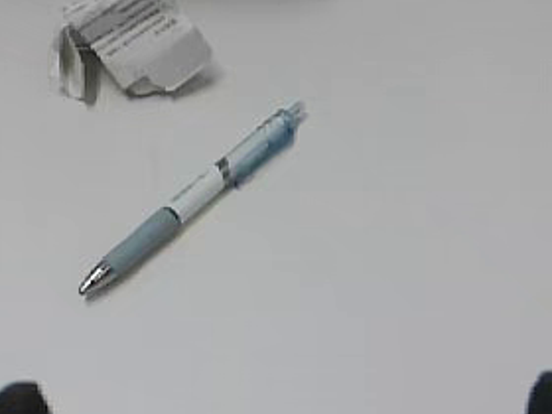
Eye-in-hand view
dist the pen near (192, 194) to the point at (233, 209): 2.0 cm.
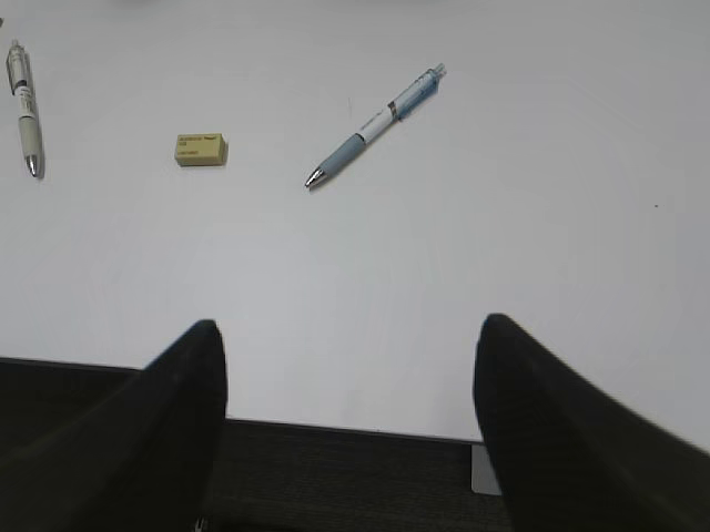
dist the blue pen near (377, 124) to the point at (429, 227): 8.8 cm.
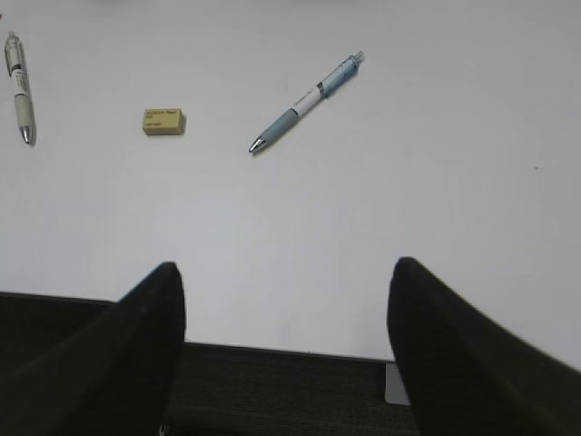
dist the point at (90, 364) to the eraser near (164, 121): 33.6 cm.
